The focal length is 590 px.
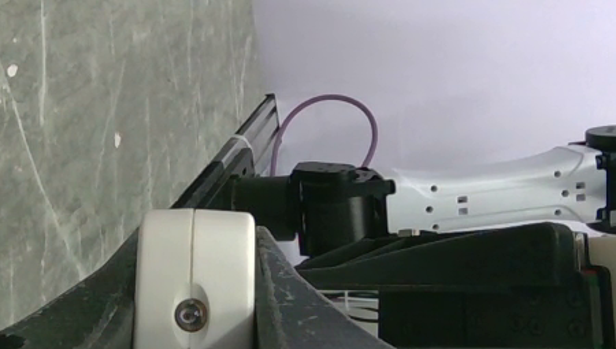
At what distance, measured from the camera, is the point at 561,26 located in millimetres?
738

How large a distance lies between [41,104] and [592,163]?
46.1 centimetres

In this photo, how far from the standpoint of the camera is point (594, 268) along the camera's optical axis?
219 mm

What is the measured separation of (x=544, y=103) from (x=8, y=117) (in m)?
0.67

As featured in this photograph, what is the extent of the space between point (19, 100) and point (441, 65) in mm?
598

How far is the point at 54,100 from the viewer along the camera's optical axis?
29.8 centimetres

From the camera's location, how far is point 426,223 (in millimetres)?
519

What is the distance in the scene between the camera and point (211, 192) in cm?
52.9

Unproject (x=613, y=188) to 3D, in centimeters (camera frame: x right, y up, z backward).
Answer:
(25.8, -1.1, -53.6)

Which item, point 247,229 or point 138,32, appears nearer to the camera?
point 247,229

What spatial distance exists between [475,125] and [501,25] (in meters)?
0.13

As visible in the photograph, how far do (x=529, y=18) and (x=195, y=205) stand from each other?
1.592ft

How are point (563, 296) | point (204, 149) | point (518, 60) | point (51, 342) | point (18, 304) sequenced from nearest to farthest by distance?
point (51, 342), point (563, 296), point (18, 304), point (204, 149), point (518, 60)

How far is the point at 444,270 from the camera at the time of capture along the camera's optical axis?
0.745ft

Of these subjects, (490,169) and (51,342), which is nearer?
(51,342)

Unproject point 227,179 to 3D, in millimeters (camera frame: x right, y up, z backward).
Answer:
(-78, -5, -565)

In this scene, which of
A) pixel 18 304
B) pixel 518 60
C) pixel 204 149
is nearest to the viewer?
pixel 18 304

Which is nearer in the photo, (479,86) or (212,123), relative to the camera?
(212,123)

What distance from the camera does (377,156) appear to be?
830 mm

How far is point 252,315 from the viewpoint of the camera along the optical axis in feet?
0.33

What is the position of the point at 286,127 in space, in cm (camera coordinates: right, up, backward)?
(-3.2, 6.6, -84.1)

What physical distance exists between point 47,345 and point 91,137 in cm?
28.4

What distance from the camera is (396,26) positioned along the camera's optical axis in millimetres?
762
